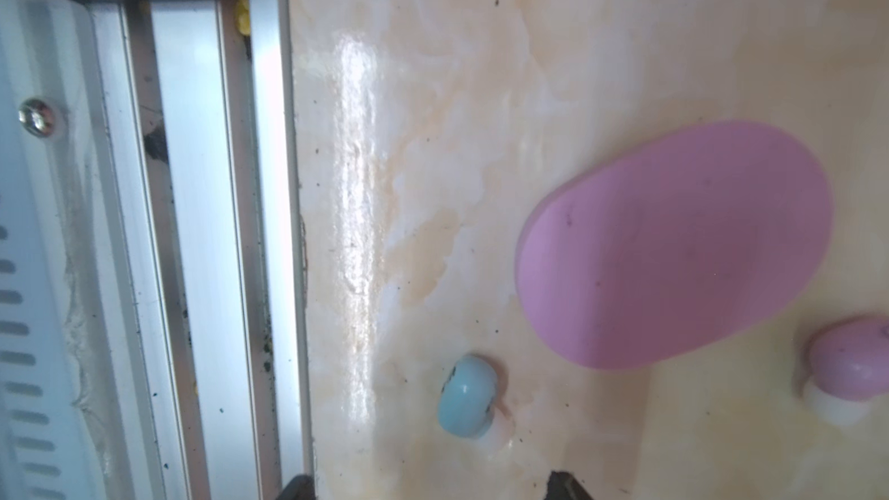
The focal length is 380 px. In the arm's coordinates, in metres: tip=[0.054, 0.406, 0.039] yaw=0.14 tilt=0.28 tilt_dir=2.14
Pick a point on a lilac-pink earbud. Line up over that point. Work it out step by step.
Lilac-pink earbud: pixel (875, 360)
Spot straight below the gripper: (439, 432)
Error right in the image ≈ 0.101 m
Error up in the image ≈ 0.035 m
Image right, in the arm's axes = (cos(yaw), sin(yaw)) = (cos(0.14), sin(0.14)) = (0.990, 0.140)
Image up, in the arm's axes = (-sin(yaw), cos(yaw)) = (-0.140, 0.990)
Move = error right * image right + error up * image up = 0.101 * (0.990, 0.140) + 0.035 * (-0.140, 0.990) = (0.095, 0.049) m
New position = tip + move = (0.054, 0.406) + (0.095, 0.049) = (0.149, 0.455) m
Length of the move = sqrt(0.095^2 + 0.049^2) = 0.107 m
Lined up before the move (within 0.02 m)? 0.107 >= 0.02, so no
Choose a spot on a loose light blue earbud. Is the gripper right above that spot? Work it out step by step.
Loose light blue earbud: pixel (468, 396)
Spot straight below the gripper: (439, 432)
Error right in the image ≈ 0.009 m
Error up in the image ≈ 0.020 m
Image right, in the arm's axes = (cos(yaw), sin(yaw)) = (cos(0.14), sin(0.14)) = (0.990, 0.140)
Image up, in the arm's axes = (-sin(yaw), cos(yaw)) = (-0.140, 0.990)
Move = error right * image right + error up * image up = 0.009 * (0.990, 0.140) + 0.020 * (-0.140, 0.990) = (0.006, 0.021) m
New position = tip + move = (0.054, 0.406) + (0.006, 0.021) = (0.060, 0.427) m
Length of the move = sqrt(0.006^2 + 0.021^2) = 0.022 m
Lined up (within 0.02 m)? 0.022 >= 0.02, so no
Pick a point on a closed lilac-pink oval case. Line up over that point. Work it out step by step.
Closed lilac-pink oval case: pixel (674, 249)
Spot straight below the gripper: (439, 432)
Error right in the image ≈ 0.050 m
Error up in the image ≈ 0.060 m
Image right, in the arm's axes = (cos(yaw), sin(yaw)) = (cos(0.14), sin(0.14)) = (0.990, 0.140)
Image up, in the arm's axes = (-sin(yaw), cos(yaw)) = (-0.140, 0.990)
Move = error right * image right + error up * image up = 0.050 * (0.990, 0.140) + 0.060 * (-0.140, 0.990) = (0.041, 0.066) m
New position = tip + move = (0.054, 0.406) + (0.041, 0.066) = (0.095, 0.472) m
Length of the move = sqrt(0.041^2 + 0.066^2) = 0.078 m
Lined up before the move (within 0.02 m)? 0.078 >= 0.02, so no
